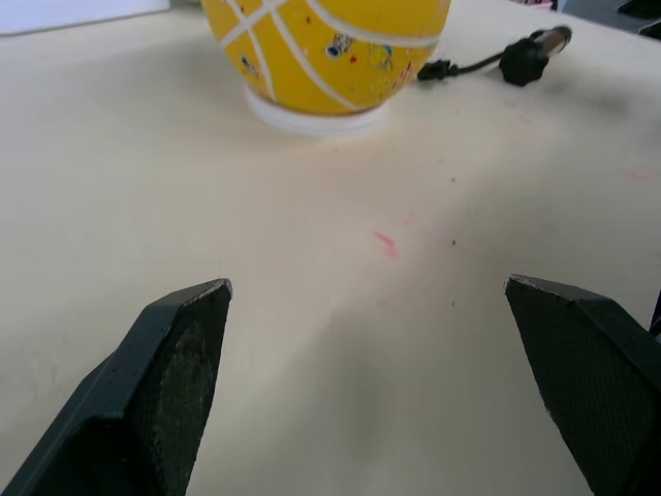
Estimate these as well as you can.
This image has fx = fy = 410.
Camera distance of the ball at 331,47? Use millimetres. approx. 236 millimeters
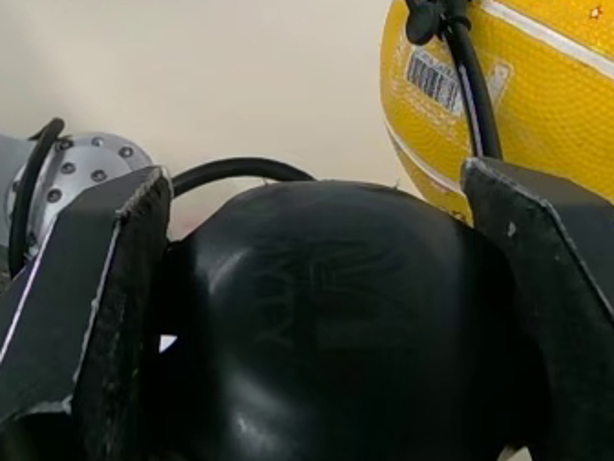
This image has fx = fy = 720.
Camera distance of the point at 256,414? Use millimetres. approx. 71 millimeters
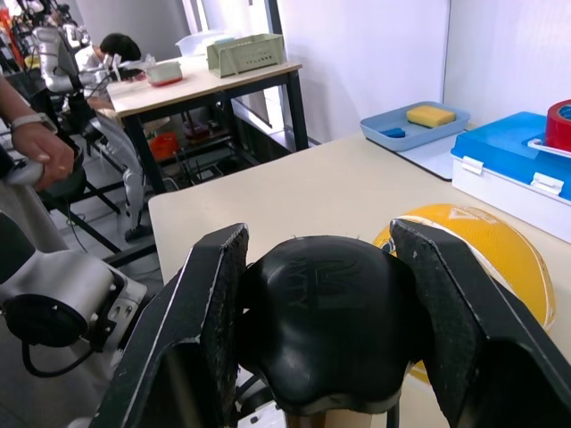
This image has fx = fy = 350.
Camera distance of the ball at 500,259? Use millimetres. approx. 276 millimeters
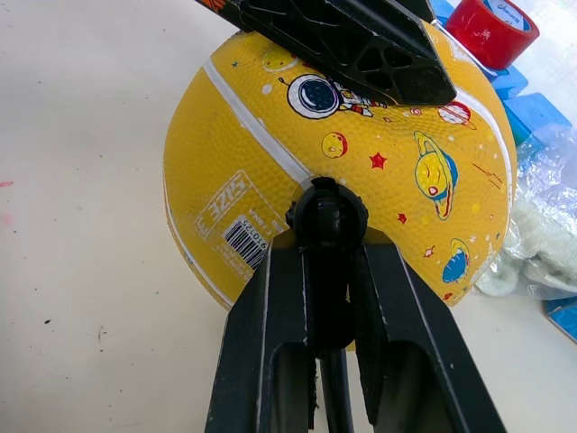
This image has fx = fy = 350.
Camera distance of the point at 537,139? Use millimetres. approx. 344 millimeters
